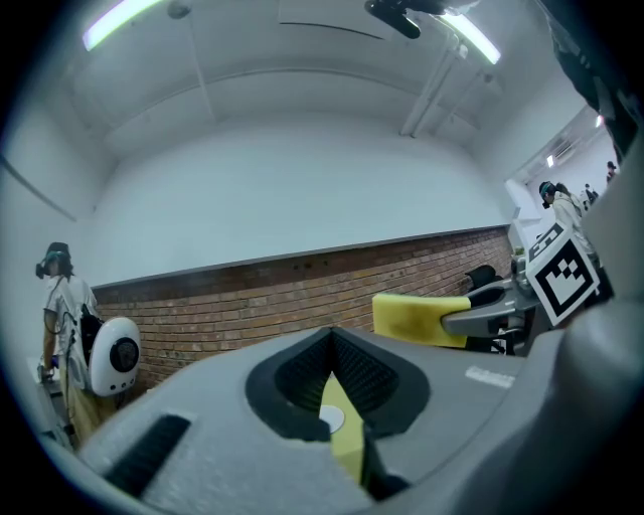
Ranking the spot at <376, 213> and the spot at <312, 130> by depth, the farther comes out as the spot at <312, 130>.
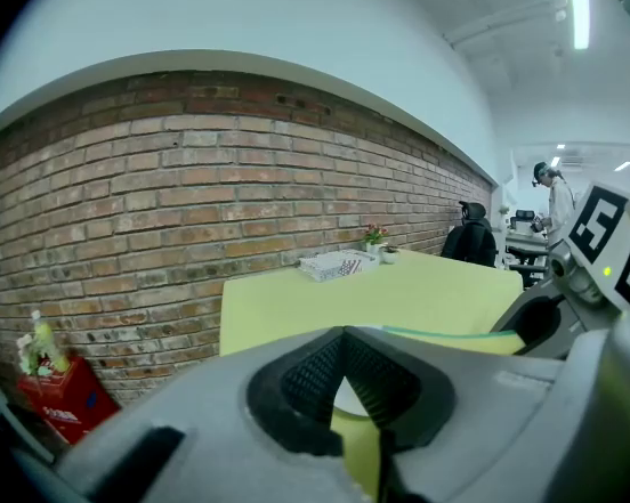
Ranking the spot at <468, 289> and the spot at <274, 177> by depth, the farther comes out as the spot at <274, 177>.
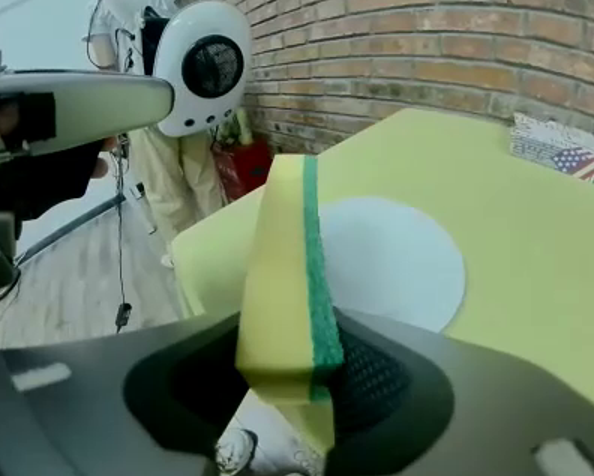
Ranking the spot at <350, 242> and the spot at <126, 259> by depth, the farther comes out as the spot at <126, 259>.
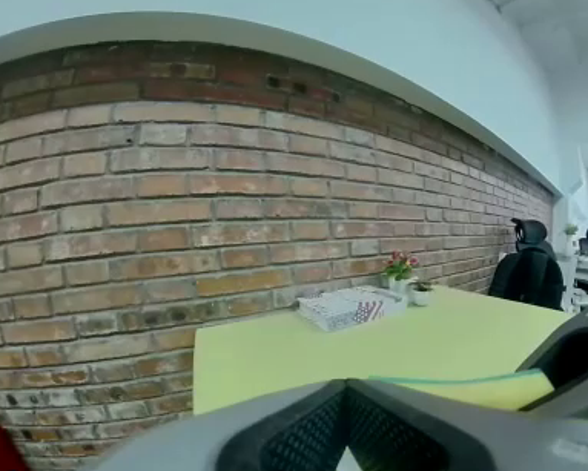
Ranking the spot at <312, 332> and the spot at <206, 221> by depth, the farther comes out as the spot at <206, 221>.
